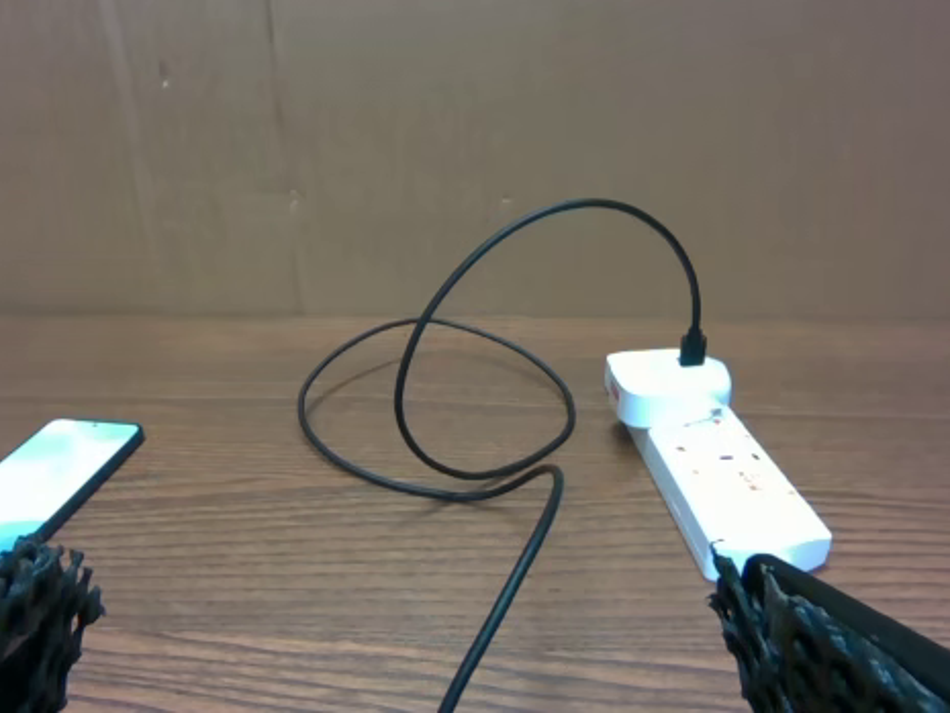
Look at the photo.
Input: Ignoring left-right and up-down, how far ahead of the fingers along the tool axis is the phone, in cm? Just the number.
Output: 24.2
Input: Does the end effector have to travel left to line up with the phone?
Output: yep
